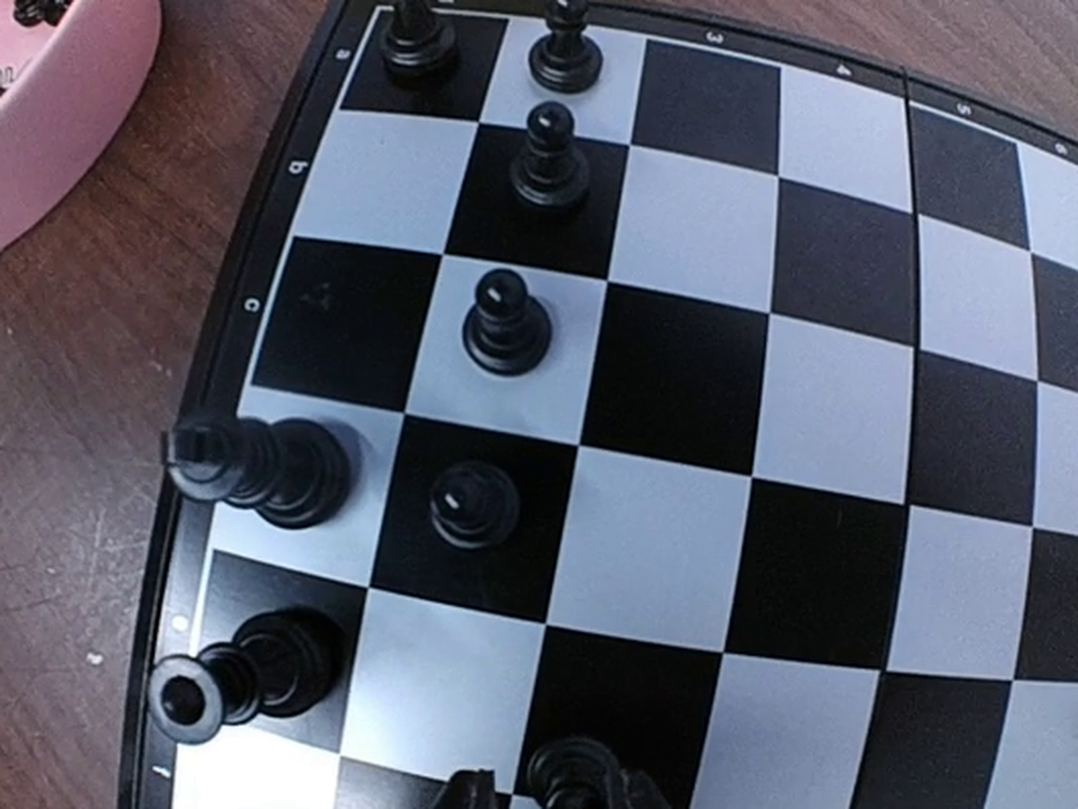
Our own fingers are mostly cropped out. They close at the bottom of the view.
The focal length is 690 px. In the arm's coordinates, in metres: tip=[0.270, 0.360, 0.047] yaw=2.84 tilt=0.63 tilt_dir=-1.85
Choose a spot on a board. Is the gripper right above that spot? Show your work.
Board: at (838, 424)
Going straight down, the gripper lands at: (549, 802)
Error right in the image ≈ 0.055 m
Error up in the image ≈ 0.060 m
Image right, in the arm's axes = (cos(yaw), sin(yaw)) = (cos(2.84), sin(2.84)) = (-0.955, 0.297)
Image up, in the arm's axes = (-sin(yaw), cos(yaw)) = (-0.297, -0.955)
Move = error right × image right + error up × image up = 0.055 × (-0.955, 0.297) + 0.060 × (-0.297, -0.955) = (-0.070, -0.041) m
Target = tip + move = (0.270, 0.360) + (-0.070, -0.041) = (0.200, 0.319) m
Length of the move = √((-0.070)² + (-0.041)²) = 0.081 m
Lined up (within 0.02 m)? 0.081 ≥ 0.02, so no
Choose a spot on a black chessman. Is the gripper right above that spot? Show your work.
Black chessman: at (304, 486)
Going straight down, the gripper lands at: (549, 802)
Error right in the image ≈ -0.039 m
Error up in the image ≈ 0.049 m
Image right, in the arm's axes = (cos(yaw), sin(yaw)) = (cos(2.84), sin(2.84)) = (-0.955, 0.297)
Image up, in the arm's axes = (-sin(yaw), cos(yaw)) = (-0.297, -0.955)
Move = error right × image right + error up × image up = -0.039 × (-0.955, 0.297) + 0.049 × (-0.297, -0.955) = (0.023, -0.058) m
Target = tip + move = (0.270, 0.360) + (0.023, -0.058) = (0.293, 0.302) m
Length of the move = √(0.023² + (-0.058)²) = 0.062 m
Lined up (within 0.02 m)? 0.062 ≥ 0.02, so no
